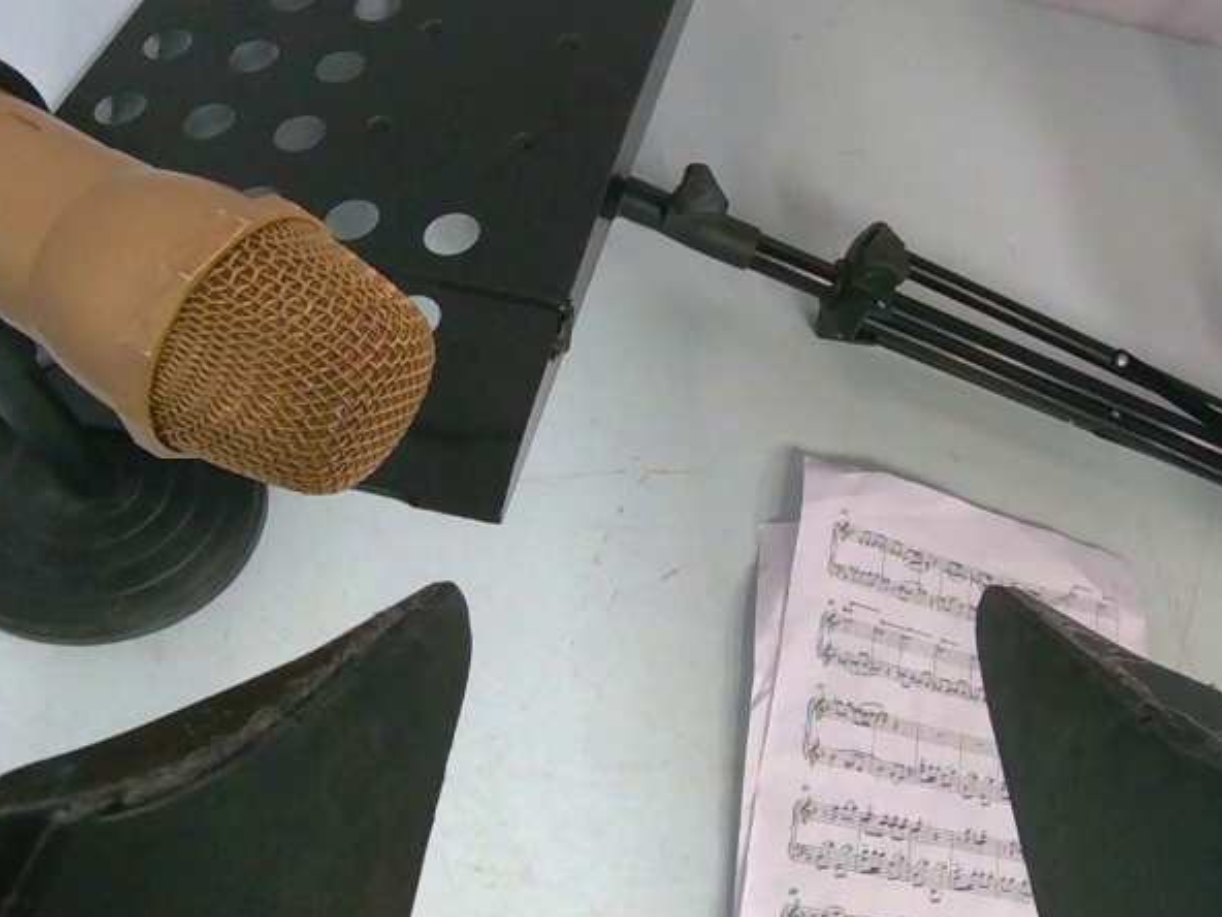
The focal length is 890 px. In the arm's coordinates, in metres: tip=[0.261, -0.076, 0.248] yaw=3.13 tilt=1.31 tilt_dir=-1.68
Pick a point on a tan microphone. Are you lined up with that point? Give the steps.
Tan microphone: pixel (190, 294)
Spot straight below the gripper: (531, 768)
Offset right in the picture ≈ -0.087 m
Offset up in the picture ≈ 0.041 m
Picture right, in the arm's axes = (cos(yaw), sin(yaw)) = (cos(3.13), sin(3.13)) = (-1.000, 0.012)
Picture up, in the arm's axes = (-sin(yaw), cos(yaw)) = (-0.012, -1.000)
Move = offset right × picture right + offset up × picture up = -0.087 × (-1.000, 0.012) + 0.041 × (-0.012, -1.000) = (0.087, -0.042) m
Goal = tip + move = (0.261, -0.076) + (0.087, -0.042) = (0.348, -0.118) m
Distance to move = √(0.087² + (-0.042)²) = 0.097 m
Lined up (within 0.02 m)? 0.097 ≥ 0.02, so no
